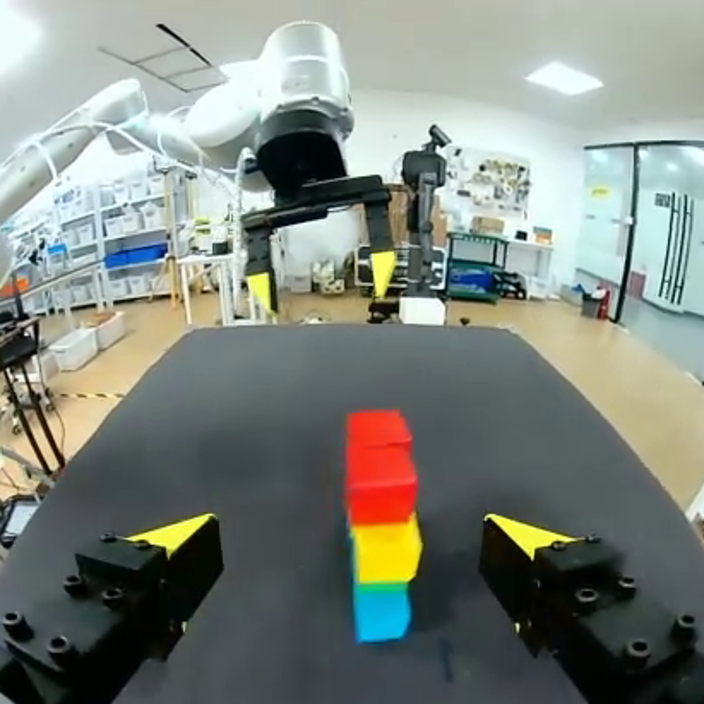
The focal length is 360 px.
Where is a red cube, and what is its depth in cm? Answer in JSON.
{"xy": [381, 478], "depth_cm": 16.4}
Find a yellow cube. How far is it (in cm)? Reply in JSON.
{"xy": [384, 550], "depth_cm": 16.8}
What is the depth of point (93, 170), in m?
2.965
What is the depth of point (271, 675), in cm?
16.6
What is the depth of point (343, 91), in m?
0.284
